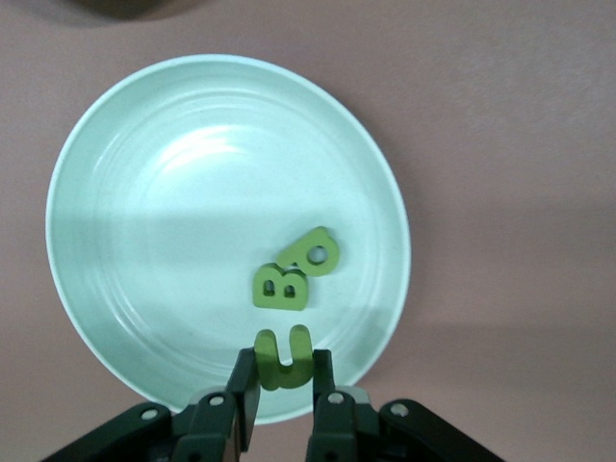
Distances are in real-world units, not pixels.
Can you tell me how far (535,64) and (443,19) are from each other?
0.050m

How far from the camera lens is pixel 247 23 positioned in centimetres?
19.8

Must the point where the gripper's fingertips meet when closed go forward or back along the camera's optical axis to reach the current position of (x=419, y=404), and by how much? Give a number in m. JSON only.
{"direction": "back", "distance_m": 0.053}

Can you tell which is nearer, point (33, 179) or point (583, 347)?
point (583, 347)

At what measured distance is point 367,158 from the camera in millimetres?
183

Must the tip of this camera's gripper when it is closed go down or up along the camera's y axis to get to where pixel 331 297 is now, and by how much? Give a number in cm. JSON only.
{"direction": "up", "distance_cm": 2.2}

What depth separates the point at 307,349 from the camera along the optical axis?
0.148m

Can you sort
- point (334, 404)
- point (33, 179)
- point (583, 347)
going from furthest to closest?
point (33, 179)
point (583, 347)
point (334, 404)

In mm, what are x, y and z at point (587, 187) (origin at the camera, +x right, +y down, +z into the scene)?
(142, -23, 188)

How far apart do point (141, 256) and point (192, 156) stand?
0.070 m

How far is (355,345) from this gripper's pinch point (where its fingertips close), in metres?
0.053

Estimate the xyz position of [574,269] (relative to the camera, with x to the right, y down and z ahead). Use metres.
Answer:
(0.141, 0.020, 0.197)

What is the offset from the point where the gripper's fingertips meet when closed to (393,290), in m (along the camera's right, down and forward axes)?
(0.053, -0.030, 0.026)

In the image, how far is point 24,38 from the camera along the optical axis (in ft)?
0.713

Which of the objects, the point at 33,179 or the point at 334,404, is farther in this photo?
the point at 33,179

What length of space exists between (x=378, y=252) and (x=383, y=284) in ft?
0.056

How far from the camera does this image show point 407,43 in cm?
18.9

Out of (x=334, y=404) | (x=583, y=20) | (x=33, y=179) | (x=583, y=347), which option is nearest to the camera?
(x=334, y=404)

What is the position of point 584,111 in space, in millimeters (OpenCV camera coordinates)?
(136, -60, 182)

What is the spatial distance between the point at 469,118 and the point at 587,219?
81mm

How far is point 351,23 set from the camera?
19.1 centimetres

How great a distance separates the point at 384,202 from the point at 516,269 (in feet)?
0.274

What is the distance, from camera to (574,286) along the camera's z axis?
19.8cm

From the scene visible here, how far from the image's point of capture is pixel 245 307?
0.736 ft

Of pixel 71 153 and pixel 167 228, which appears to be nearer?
pixel 71 153

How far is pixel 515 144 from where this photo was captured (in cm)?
19.0

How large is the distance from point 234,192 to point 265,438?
162mm
